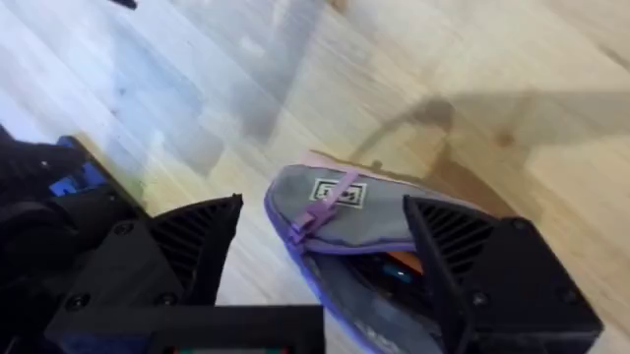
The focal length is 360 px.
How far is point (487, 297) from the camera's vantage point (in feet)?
0.368

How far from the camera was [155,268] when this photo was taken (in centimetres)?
12.4

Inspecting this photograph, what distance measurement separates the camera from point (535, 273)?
0.389 ft

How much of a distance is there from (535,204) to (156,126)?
356mm

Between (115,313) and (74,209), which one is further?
(74,209)

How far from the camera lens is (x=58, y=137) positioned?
426 mm

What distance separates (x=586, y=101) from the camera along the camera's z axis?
25.0 cm

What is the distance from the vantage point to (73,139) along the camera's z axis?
16.37 inches

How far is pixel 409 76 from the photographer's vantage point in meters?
0.286

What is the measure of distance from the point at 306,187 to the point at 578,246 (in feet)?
0.669

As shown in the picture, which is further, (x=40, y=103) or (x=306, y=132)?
(x=40, y=103)

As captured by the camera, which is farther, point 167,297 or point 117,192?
point 117,192

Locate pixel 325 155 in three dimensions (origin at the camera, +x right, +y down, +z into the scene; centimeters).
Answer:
(0.5, -1.4, 31.8)

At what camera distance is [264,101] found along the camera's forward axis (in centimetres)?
33.1

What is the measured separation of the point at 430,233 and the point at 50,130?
466 millimetres

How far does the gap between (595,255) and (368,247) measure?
0.554 feet

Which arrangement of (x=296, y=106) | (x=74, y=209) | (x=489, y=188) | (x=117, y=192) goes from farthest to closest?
(x=117, y=192), (x=74, y=209), (x=296, y=106), (x=489, y=188)

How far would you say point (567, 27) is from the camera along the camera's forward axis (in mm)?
248

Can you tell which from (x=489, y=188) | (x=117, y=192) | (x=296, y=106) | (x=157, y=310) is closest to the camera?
(x=157, y=310)

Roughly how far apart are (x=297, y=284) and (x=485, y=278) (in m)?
0.252

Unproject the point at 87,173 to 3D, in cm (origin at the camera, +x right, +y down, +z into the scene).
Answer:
(-26.3, 0.2, 40.7)

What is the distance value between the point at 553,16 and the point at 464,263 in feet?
0.711

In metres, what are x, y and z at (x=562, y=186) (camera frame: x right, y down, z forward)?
(0.177, 0.011, 0.261)
